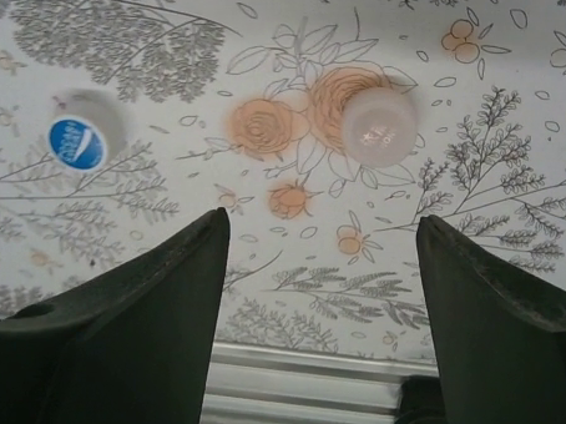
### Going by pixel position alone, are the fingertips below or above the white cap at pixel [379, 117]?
below

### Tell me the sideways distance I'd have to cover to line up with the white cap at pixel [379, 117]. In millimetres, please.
23 mm right

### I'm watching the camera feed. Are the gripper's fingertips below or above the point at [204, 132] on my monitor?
below

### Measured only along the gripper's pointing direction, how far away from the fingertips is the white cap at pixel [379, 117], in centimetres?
6.2 cm

